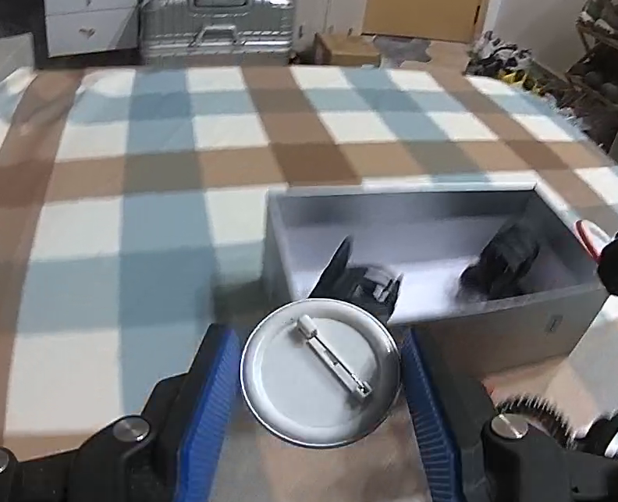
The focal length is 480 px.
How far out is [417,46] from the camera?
2189 millimetres

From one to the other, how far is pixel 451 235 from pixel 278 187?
5.49 inches

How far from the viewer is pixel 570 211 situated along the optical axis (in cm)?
39.8

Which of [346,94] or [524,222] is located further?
[346,94]

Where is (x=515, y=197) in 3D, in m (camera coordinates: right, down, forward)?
(0.137, -0.034, 0.298)

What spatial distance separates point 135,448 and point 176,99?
45.9 cm

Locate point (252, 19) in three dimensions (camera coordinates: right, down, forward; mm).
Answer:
(-175, -698, 1330)

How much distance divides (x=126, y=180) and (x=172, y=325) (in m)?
0.152

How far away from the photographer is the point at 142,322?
0.847ft

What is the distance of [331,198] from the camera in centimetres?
26.6

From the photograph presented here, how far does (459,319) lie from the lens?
0.677 feet

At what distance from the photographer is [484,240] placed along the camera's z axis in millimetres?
319

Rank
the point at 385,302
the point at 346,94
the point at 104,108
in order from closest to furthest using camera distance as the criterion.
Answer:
the point at 385,302 < the point at 104,108 < the point at 346,94

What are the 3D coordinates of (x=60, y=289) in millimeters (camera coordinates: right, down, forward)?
(-152, 25, 267)

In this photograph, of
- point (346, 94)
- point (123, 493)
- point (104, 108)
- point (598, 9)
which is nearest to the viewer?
point (123, 493)

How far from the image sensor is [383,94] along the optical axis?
54.4cm

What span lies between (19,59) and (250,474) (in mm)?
514

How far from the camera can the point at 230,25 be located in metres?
1.327

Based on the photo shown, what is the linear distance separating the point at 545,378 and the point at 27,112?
498 mm

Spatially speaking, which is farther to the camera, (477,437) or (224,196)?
(224,196)

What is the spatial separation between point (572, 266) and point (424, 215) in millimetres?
100

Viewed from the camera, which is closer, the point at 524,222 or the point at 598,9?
the point at 524,222

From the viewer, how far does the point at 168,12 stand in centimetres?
125.7
